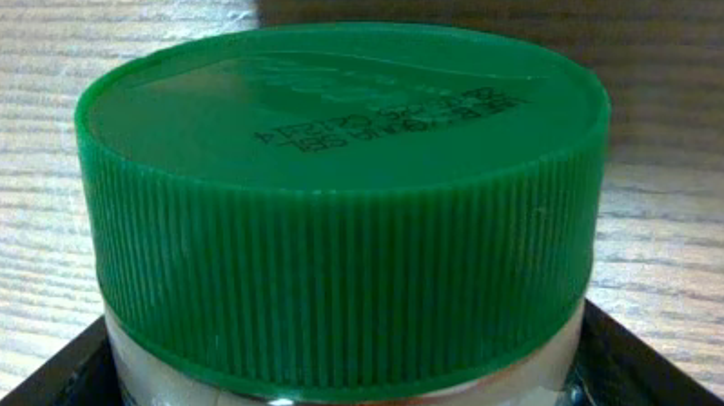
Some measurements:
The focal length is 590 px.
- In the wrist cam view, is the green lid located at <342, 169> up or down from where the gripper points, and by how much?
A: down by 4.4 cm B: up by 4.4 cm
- B: up by 4.4 cm
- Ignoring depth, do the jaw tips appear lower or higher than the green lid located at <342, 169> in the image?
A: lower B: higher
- A: lower
